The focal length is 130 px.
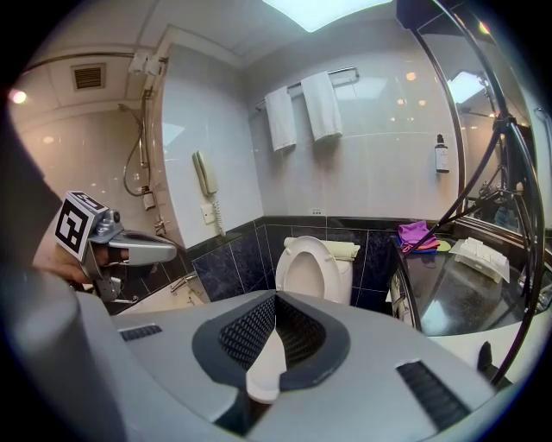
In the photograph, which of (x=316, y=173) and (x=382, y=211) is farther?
(x=316, y=173)

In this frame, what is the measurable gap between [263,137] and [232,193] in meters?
0.424

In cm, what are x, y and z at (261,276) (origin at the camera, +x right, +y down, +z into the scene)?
(-11.8, 40.0, 98.1)

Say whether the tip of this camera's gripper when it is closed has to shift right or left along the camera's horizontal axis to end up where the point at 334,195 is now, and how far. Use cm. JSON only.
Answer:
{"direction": "right", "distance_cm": 30.9}

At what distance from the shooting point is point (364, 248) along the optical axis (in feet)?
2.077

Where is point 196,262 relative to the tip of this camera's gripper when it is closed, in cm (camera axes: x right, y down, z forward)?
(-38.5, 12.8, 45.6)

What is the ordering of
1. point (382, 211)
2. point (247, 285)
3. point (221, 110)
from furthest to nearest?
point (247, 285) > point (221, 110) > point (382, 211)

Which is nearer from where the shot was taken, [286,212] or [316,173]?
[316,173]

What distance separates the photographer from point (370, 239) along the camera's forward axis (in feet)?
1.975

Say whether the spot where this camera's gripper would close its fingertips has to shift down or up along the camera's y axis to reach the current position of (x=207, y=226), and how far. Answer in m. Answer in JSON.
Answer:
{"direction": "up", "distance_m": 0.048}

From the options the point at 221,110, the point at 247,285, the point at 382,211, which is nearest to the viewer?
the point at 382,211

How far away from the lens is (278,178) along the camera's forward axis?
79.6 cm

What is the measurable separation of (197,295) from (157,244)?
913 millimetres

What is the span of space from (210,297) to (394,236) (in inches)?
40.14

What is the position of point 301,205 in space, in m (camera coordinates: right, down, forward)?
(0.148, -0.124, 0.769)

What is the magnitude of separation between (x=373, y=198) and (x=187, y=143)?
3.033 ft

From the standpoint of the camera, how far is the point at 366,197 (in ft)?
1.833

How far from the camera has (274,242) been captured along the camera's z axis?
98.7cm

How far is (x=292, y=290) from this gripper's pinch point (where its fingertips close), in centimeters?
67.3

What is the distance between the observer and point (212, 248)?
639mm

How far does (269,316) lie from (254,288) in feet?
3.039

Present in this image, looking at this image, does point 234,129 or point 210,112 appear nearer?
point 210,112

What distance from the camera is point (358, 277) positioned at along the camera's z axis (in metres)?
0.697

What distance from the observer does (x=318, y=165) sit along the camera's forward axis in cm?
63.6

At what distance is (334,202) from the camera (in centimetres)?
65.7

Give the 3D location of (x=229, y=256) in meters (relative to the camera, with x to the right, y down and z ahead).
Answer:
(-0.277, 0.184, 0.733)

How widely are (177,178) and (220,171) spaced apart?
235mm
